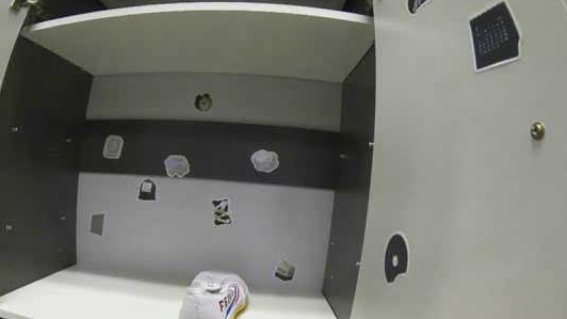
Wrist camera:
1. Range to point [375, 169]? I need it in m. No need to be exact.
0.34 meters or so.
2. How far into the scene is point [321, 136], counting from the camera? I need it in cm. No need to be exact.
It's roughly 63 centimeters from the lens.
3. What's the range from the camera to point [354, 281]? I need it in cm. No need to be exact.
Its depth is about 41 centimeters.
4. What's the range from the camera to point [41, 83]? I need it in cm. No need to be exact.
Looks like 44 centimeters.
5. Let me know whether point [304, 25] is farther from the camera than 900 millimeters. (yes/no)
no
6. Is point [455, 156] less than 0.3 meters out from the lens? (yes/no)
yes
